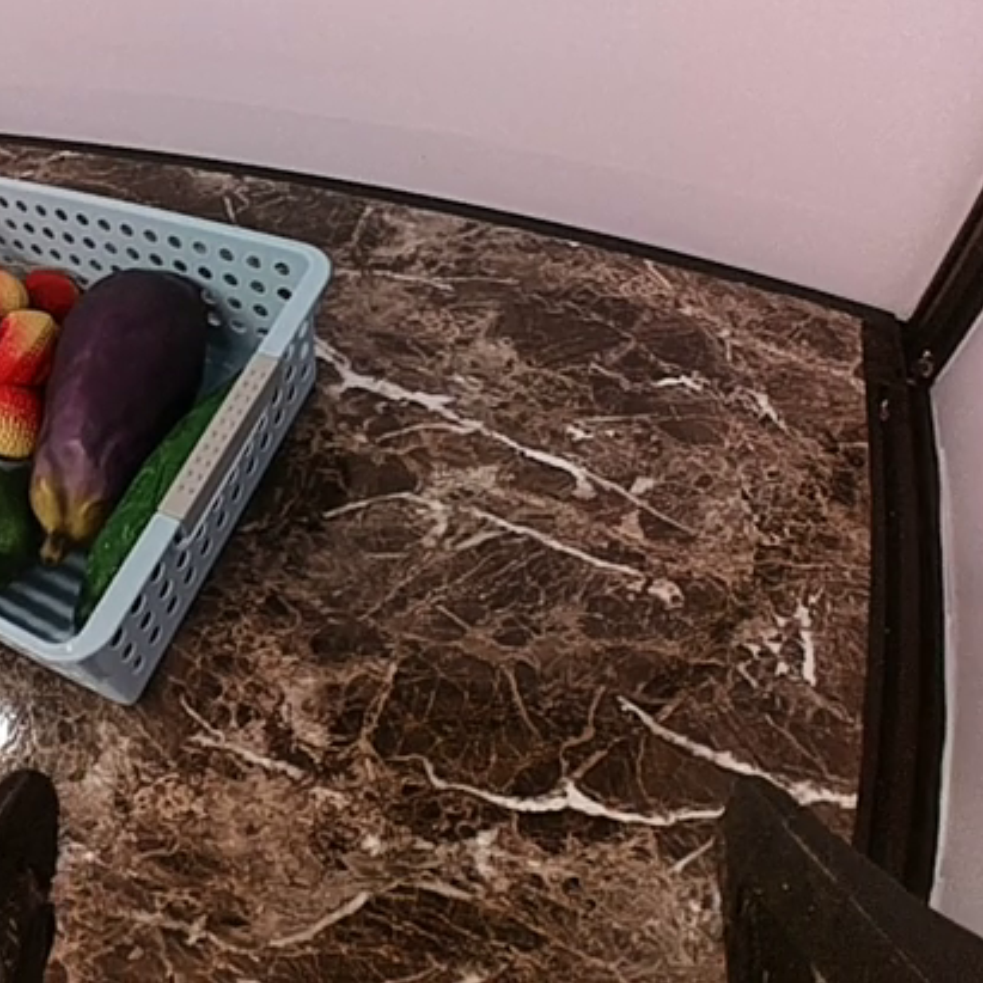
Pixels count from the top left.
* **distance from camera to the eggplant at 125,379 (inches):** 13.6
* **sideways move to the eggplant at 125,379 (inches; count right as positive):** -4.6
